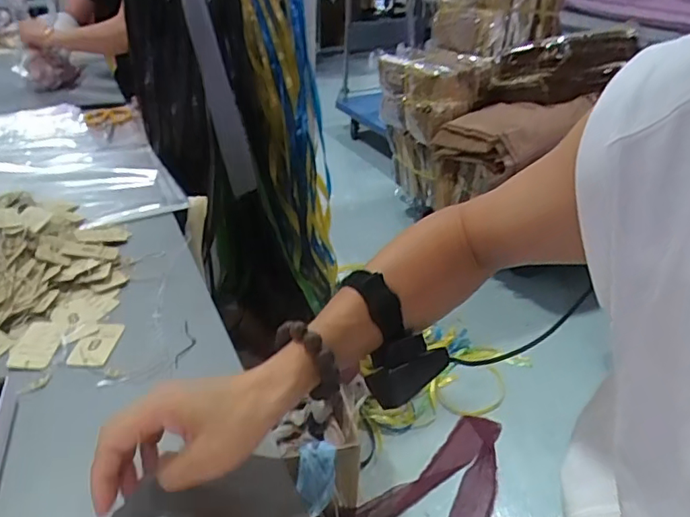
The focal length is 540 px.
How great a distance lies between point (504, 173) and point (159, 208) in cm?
111.8

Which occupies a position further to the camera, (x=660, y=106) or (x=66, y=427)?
(x=66, y=427)

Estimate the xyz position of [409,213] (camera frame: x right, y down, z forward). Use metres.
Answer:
(0.264, -0.191, 2.286)

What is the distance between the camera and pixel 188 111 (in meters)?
0.947

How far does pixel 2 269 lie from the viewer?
22.01 inches

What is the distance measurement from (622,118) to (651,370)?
0.125m

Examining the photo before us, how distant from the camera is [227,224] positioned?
1.070 meters

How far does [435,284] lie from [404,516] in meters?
0.861

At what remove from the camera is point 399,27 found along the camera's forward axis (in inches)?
100.48

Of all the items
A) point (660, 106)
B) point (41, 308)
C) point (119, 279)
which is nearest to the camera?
point (660, 106)

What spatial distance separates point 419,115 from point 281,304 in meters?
0.983

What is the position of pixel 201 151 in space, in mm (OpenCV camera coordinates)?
(-283, -210, 1024)

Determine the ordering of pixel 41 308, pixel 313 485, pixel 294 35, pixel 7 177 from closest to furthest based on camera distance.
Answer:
pixel 41 308
pixel 7 177
pixel 313 485
pixel 294 35

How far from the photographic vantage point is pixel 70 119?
107.1 cm

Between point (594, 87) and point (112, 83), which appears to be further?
point (594, 87)

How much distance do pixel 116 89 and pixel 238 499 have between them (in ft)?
3.902

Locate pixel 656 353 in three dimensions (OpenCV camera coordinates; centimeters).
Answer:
(14.9, 4.6, 27.7)

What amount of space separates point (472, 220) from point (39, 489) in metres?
0.410

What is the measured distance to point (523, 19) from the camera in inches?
74.30

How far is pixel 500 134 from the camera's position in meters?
1.597

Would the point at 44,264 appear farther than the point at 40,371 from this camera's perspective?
Yes

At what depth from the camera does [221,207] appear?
103.5 cm

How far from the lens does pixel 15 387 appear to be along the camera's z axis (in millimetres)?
471
